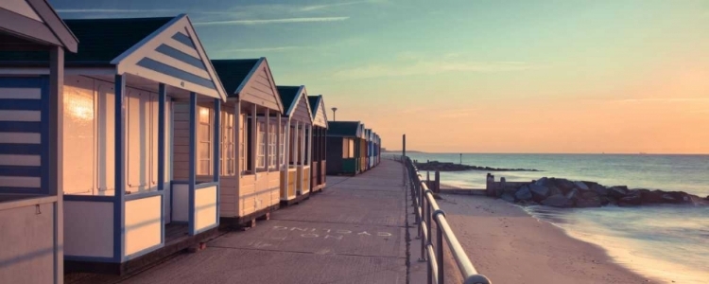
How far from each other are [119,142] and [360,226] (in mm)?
5646

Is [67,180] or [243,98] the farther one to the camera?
[243,98]

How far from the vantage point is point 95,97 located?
6.20 metres

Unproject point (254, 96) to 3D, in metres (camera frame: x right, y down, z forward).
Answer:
(-1.91, -0.88, 9.53)

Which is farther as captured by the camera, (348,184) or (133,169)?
(348,184)

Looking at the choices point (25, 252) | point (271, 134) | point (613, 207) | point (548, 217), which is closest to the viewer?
point (25, 252)

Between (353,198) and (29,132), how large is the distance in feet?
37.1

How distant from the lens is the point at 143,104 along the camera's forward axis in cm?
723

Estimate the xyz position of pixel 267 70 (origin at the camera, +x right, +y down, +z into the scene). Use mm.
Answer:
(-1806, -1474, 10273)

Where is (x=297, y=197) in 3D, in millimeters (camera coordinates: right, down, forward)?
(-1579, 1526, 13727)

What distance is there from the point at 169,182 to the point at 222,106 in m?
2.26

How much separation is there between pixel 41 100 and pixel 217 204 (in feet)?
11.6

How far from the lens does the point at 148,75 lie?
5.87 meters

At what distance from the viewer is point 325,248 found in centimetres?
790

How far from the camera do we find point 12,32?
3.80 metres

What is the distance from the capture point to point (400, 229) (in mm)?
9766

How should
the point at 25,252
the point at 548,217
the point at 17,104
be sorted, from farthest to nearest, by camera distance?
1. the point at 548,217
2. the point at 17,104
3. the point at 25,252

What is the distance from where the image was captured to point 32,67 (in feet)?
16.5

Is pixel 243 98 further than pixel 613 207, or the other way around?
pixel 613 207

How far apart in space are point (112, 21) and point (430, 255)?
485 cm

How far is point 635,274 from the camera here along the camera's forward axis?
10789 millimetres

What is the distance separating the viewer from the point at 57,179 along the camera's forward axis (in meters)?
4.30

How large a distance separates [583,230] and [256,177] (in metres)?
12.8
